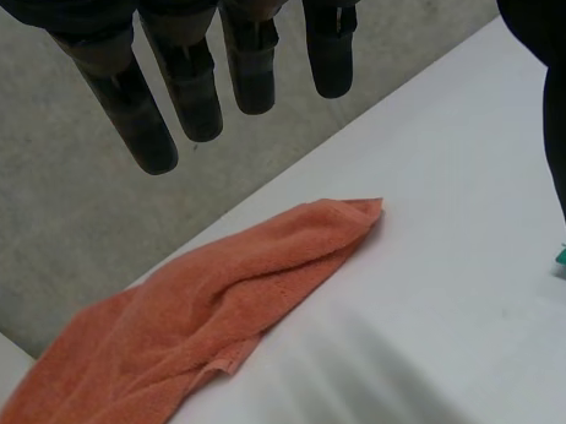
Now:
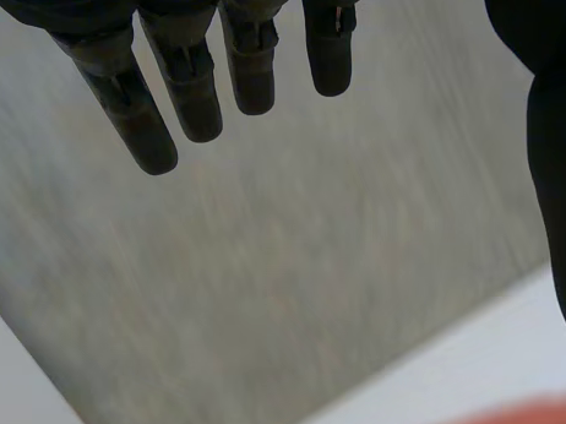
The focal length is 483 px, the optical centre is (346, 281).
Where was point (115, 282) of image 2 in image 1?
out of view
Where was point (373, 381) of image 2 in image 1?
[210, 225]
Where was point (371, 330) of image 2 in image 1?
[203, 179]
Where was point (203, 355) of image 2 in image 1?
[44, 213]
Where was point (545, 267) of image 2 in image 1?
[360, 113]
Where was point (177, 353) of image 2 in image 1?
[16, 213]
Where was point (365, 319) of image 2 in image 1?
[195, 170]
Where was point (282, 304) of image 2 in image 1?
[112, 160]
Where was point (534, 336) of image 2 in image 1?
[330, 168]
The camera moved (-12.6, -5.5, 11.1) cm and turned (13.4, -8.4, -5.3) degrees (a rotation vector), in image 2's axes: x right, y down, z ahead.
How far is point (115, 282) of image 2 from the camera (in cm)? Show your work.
Same point in image 1: out of view, so can't triangulate
Estimated depth ≈ 52.9 cm
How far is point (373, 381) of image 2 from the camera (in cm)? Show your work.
Same point in image 1: (210, 225)
Lens distortion: small
With the camera's turn undone = (210, 225) rotated by (-13.4, 8.4, 5.3) degrees = (285, 330)
Disparity in x = 285 − 373 = -88 px
Pixels from centre = 285 − 346 = -61 px
Depth = (focal length × move right − pixels from centre × move ahead) / disparity = (483 × (-12.6) − (-61) × 11.1) / (-88) = (-6085.8 − (-677.1)) / (-88) = -5408.7 / (-88) = 61.5 cm
